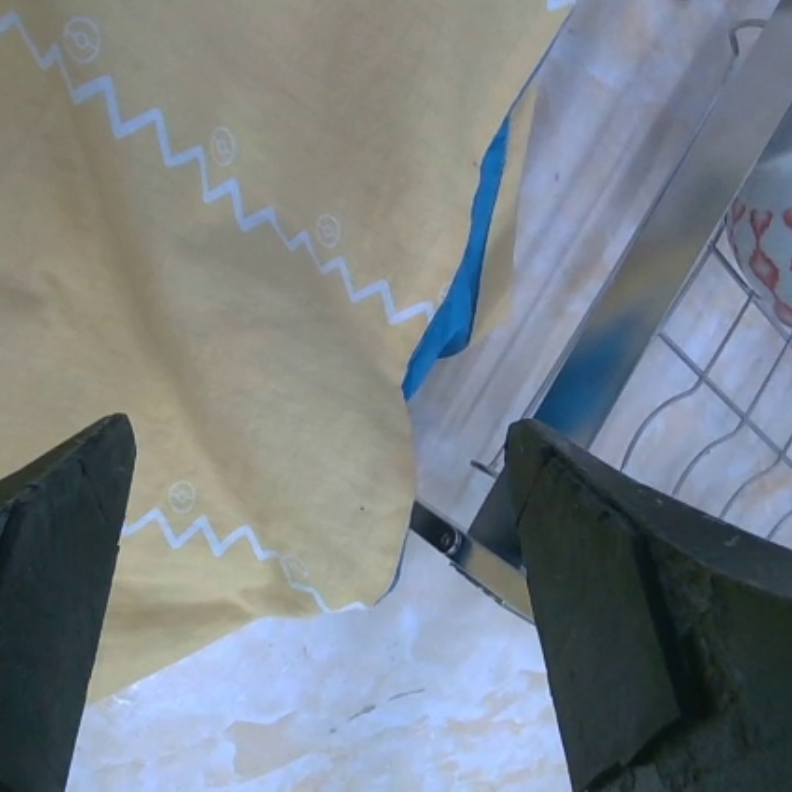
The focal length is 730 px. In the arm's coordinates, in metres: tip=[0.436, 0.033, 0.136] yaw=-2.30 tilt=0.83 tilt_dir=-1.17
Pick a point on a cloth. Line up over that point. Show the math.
Cloth: at (64, 161)
Where the gripper would land: (216, 378)
Error right in the image ~ -0.037 m
Error up in the image ~ 0.064 m
Image right, in the arm's axes = (cos(yaw), sin(yaw)) = (cos(-2.30), sin(-2.30)) = (-0.666, -0.746)
Image up, in the arm's axes = (-sin(yaw), cos(yaw)) = (0.746, -0.666)
Move = error right * image right + error up * image up = -0.037 * (-0.666, -0.746) + 0.064 * (0.746, -0.666) = (0.072, -0.015) m
Target = tip + move = (0.436, 0.033) + (0.072, -0.015) = (0.508, 0.018) m
Length of the move = sqrt(0.072**2 + (-0.015)**2) = 0.074 m
Lined up before the move (within 0.02 m)? 0.074 >= 0.02, so no
